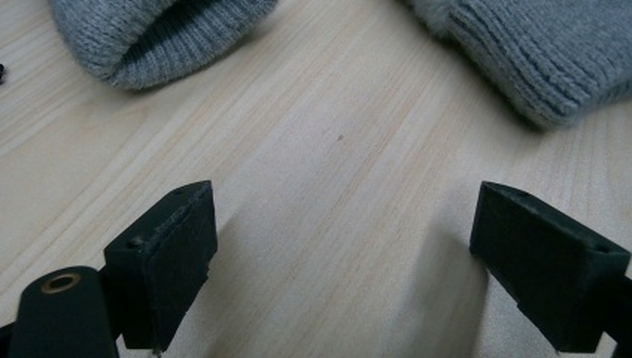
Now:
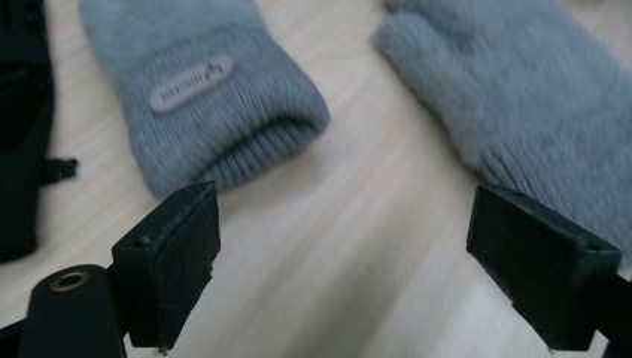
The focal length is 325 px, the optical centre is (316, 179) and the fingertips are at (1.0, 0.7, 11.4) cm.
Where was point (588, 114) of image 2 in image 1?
out of view
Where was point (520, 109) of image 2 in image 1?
out of view
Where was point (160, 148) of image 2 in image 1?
[82, 4]
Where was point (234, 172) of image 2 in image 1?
[181, 53]
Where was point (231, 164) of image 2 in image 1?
[177, 42]
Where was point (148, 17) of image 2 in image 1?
out of view
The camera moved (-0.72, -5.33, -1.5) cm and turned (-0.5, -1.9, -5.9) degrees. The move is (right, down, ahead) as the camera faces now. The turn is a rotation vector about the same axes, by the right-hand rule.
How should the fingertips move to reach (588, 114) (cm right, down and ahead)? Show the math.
Match in image 1: out of view, so can't triangulate
Estimated depth ≈ 15.2 cm
Right of the camera ≈ 12.9 cm
Down from the camera ≈ -3.1 cm
From the fingertips = (right, down, depth) - fingertips = (12.9, -3.1, 15.2) - (1.0, 0.7, 11.4) = (11.9, -3.8, 3.8) cm
Between the fingers? no
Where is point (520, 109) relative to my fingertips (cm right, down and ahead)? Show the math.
Match in image 1: out of view, so can't triangulate
Estimated depth ≈ 15.3 cm
Right of the camera = (x - centre x) × depth / focal length = (520 - 316) × 15.3 / 325 = 9.6 cm
Down from the camera = (y - centre y) × depth / focal length = (109 - 179) × 15.3 / 325 = -3.3 cm
From the fingertips = (right, down, depth) - fingertips = (9.6, -3.3, 15.3) - (1.0, 0.7, 11.4) = (8.6, -4.0, 3.9) cm
Between the fingers? no
